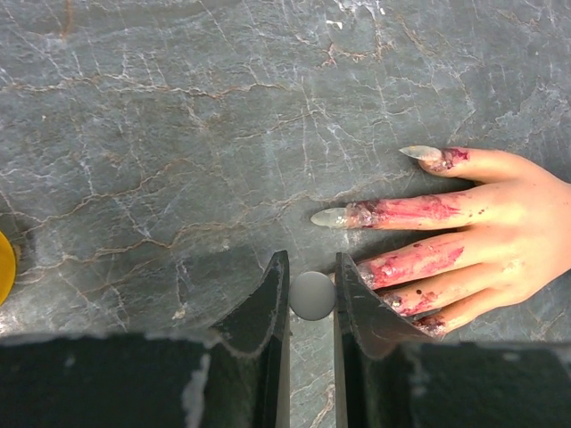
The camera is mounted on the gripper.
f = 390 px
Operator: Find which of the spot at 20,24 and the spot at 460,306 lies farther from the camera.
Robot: The spot at 460,306.
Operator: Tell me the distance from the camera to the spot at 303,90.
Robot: 178 mm.
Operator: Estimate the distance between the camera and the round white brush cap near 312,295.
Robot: 120 mm.
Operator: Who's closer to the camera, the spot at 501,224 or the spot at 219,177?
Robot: The spot at 219,177.
